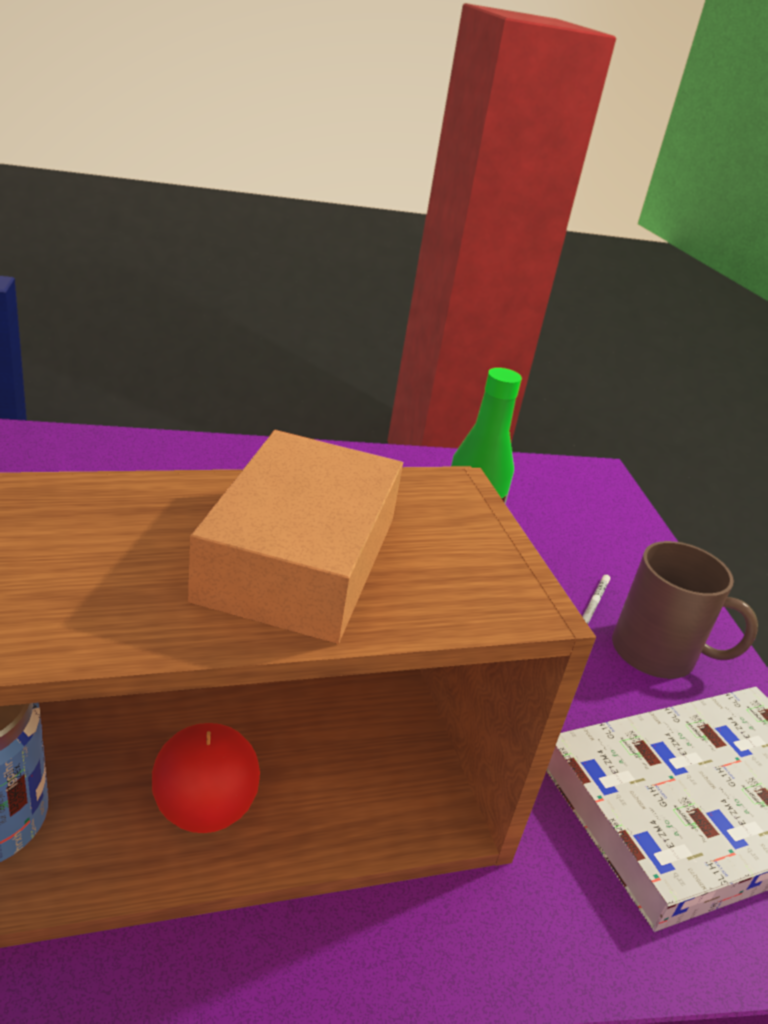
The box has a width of 10.2 centimetres.
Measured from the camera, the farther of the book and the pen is the pen.
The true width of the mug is 11.9 centimetres.
